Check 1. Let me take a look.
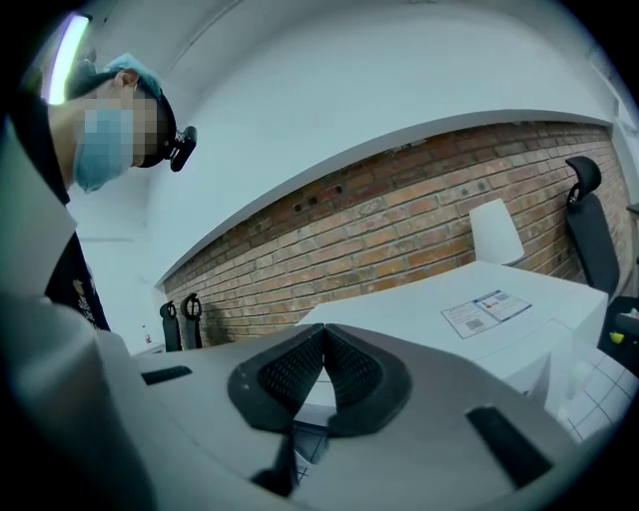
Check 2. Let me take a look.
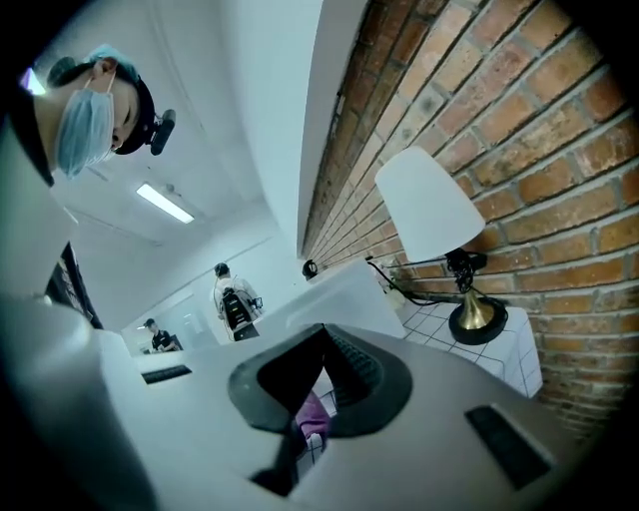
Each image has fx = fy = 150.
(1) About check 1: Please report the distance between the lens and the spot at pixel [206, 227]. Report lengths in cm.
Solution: 70.1 centimetres or so.
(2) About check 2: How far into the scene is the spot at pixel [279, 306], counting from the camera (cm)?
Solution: The camera is 32.3 centimetres from the spot at pixel [279, 306].
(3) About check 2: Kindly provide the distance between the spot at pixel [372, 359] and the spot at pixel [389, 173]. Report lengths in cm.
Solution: Looks like 26.5 centimetres.
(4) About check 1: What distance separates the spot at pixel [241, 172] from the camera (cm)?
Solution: Roughly 58.5 centimetres.
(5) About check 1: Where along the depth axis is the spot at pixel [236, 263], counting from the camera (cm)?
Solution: I'd estimate 81.5 centimetres.
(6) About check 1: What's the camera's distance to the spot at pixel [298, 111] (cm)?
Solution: Approximately 47.3 centimetres.
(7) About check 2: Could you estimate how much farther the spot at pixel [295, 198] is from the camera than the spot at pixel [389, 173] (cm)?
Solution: Roughly 67.0 centimetres farther from the camera.
